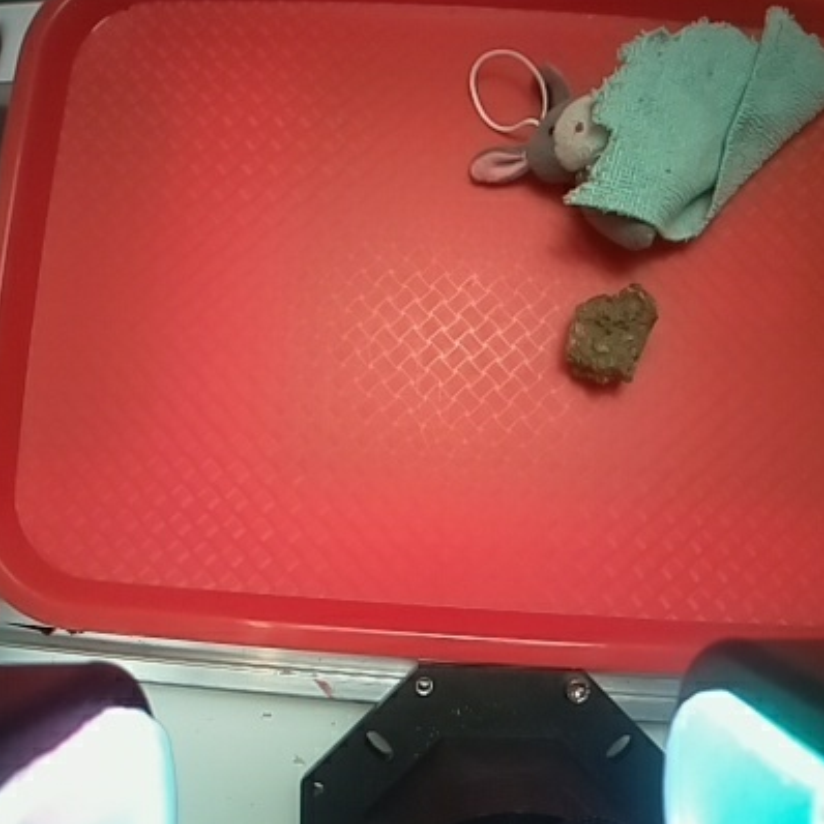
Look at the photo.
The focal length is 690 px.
Along the viewing direction, how far away is the rock at column 611, row 336 (millimeters)? Leave out the unit. 263
the depth at the cloth at column 700, row 119 (millimeters)? Leave out the unit. 260
gripper aperture needed for the rock at column 611, row 336 (millimeters)? Leave out the unit. 30
how far the rock at column 611, row 336 from the cloth at column 700, row 119
Use millimeters. Leave out the unit. 94
